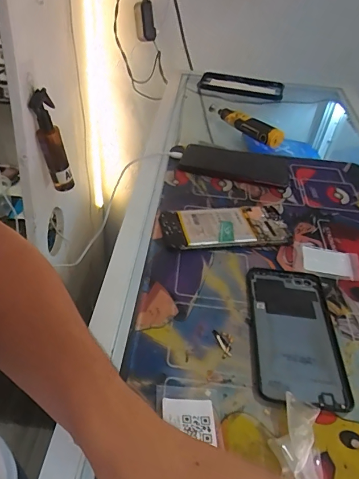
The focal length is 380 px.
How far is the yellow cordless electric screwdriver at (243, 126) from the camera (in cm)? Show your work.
Edges: (209, 109), (283, 142)
Actual size across the line of sight ≈ 14.1 cm
Size in the image = √((283 - 209)² + (142 - 109)²) = 81 px
Distance from the camera = focal length · actual size / size in the image = 380 · 14.1 / 81 = 66.1 cm
